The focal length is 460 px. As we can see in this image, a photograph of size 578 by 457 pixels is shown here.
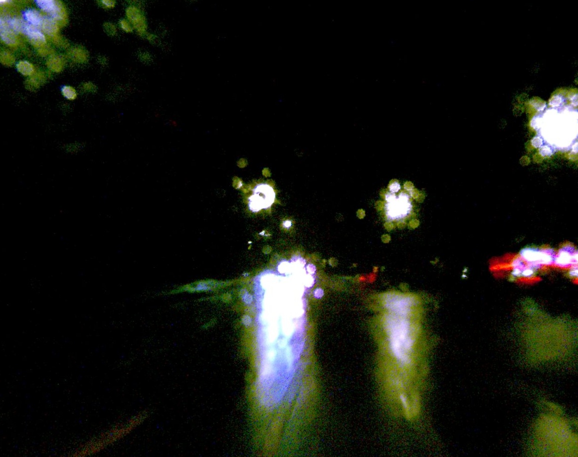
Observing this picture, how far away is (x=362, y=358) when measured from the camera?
29.0 feet

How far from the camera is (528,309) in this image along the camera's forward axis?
61.0 ft

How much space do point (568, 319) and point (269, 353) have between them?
11.4 meters

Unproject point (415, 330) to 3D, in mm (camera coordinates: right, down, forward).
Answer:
(3632, 2941, 12766)

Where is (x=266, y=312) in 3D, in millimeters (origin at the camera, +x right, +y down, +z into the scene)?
(-1040, 3709, 20255)

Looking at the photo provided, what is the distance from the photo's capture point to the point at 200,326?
1584 centimetres

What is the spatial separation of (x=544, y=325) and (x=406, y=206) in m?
34.4

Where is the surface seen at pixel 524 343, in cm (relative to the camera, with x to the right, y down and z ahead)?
(547, 265, 985)

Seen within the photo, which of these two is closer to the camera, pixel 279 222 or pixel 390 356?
pixel 390 356

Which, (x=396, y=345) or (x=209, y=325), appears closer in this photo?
(x=396, y=345)

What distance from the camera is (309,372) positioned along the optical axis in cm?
774

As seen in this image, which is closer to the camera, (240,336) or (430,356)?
(430,356)

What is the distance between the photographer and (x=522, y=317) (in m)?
15.6

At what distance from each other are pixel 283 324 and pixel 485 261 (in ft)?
84.4

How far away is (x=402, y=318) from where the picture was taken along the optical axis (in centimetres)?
1657

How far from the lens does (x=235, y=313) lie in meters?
19.9

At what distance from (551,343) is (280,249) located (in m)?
65.6

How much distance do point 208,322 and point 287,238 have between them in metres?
45.2

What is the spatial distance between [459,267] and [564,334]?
2875 cm

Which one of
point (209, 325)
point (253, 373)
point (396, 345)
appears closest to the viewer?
point (253, 373)

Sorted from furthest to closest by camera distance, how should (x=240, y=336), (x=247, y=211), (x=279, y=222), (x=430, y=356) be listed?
1. (x=279, y=222)
2. (x=247, y=211)
3. (x=240, y=336)
4. (x=430, y=356)

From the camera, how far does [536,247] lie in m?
28.3

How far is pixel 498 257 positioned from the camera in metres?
38.7
